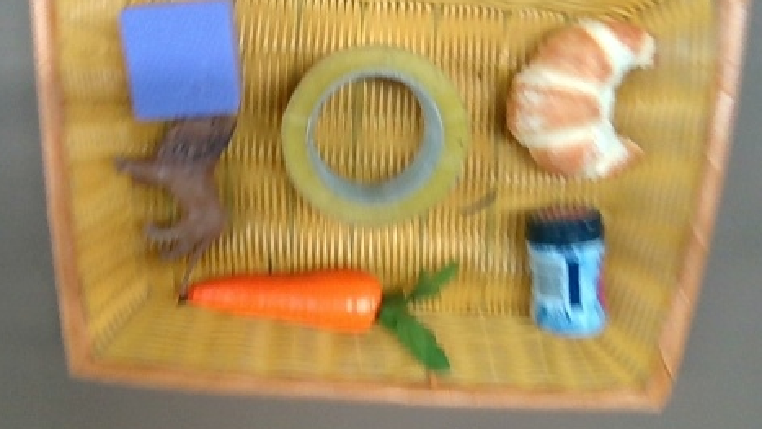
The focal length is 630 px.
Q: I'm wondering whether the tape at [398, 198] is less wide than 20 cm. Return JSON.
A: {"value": true}
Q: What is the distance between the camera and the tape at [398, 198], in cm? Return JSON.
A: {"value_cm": 39.6}
